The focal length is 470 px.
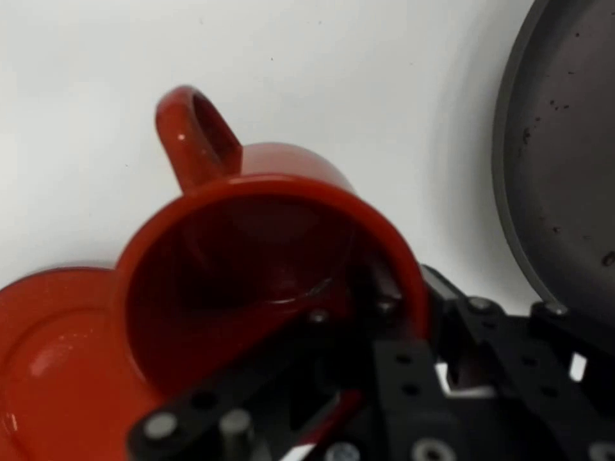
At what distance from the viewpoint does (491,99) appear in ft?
1.05

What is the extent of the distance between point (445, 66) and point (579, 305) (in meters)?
0.18

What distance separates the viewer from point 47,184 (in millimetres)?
362

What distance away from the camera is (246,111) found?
33.5 centimetres

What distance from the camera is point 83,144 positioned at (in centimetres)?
35.1

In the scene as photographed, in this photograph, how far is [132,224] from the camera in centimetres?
36.5

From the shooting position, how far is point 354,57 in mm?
319

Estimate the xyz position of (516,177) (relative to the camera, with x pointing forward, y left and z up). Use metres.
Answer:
(0.317, -0.140, 0.036)

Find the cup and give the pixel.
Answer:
(279, 160)

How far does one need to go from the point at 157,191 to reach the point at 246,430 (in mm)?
297

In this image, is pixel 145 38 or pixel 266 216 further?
pixel 145 38

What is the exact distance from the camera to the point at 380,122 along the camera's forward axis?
32.9cm

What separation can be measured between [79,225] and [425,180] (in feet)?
0.88

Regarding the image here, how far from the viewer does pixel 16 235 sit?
375mm

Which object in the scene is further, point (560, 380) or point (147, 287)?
point (147, 287)

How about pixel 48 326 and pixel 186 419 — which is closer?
pixel 186 419

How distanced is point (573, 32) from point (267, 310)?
0.26 m

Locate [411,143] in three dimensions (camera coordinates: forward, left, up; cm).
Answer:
(33.1, -7.3, 6.1)
